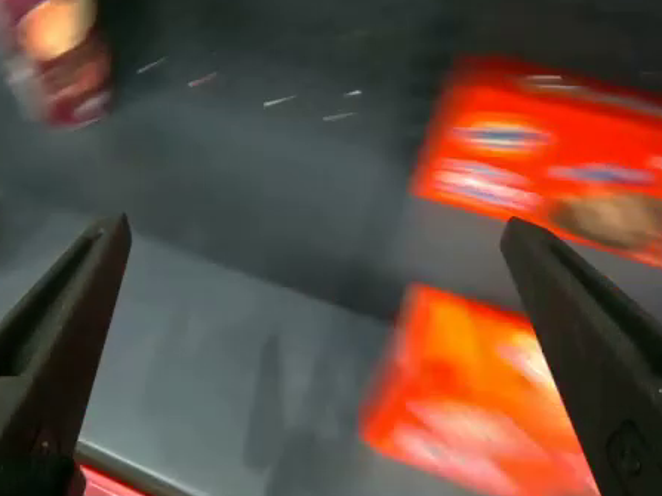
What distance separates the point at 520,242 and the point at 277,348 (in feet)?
0.657

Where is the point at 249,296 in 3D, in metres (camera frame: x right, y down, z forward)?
(-0.053, 0.032, 0.309)

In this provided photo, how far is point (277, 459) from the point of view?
0.257m

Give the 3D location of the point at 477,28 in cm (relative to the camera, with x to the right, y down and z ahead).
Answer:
(9.3, -14.1, 31.9)

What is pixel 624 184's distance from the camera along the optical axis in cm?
31.8

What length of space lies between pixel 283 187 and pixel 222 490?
0.682ft

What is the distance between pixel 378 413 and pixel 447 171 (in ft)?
0.600

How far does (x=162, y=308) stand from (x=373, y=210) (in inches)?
6.42

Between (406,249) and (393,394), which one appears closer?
(393,394)

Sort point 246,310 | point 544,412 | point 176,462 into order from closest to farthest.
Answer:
point 544,412
point 176,462
point 246,310

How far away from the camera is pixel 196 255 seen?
322 millimetres

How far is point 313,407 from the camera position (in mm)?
275

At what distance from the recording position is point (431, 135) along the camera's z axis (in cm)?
38.9

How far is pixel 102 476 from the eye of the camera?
0.801 feet

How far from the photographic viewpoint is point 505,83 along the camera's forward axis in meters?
0.305

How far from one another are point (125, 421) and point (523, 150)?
292mm

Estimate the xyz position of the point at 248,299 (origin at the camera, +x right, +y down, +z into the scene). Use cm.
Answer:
(-5.4, 3.3, 30.8)

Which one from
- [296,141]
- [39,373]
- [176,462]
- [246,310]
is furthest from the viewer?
[296,141]

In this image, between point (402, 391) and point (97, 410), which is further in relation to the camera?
point (97, 410)

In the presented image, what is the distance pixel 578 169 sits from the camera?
0.320 metres

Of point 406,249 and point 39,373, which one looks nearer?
point 39,373

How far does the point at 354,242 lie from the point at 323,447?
0.139 metres

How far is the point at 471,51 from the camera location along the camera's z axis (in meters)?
0.330
